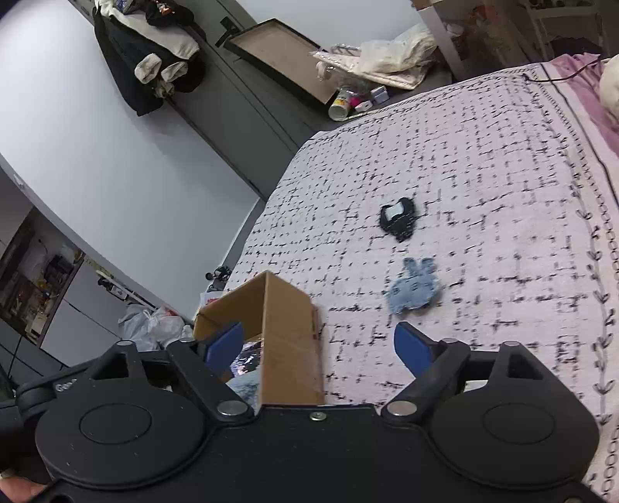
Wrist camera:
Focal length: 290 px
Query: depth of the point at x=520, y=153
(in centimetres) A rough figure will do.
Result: 29 centimetres
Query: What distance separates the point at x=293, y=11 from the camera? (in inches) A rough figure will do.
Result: 33 inches
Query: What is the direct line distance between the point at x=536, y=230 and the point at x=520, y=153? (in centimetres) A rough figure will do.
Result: 13 centimetres
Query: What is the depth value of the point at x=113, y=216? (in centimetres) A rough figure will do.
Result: 112 centimetres
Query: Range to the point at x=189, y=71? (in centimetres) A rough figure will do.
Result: 106 centimetres
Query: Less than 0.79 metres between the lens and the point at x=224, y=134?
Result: nope
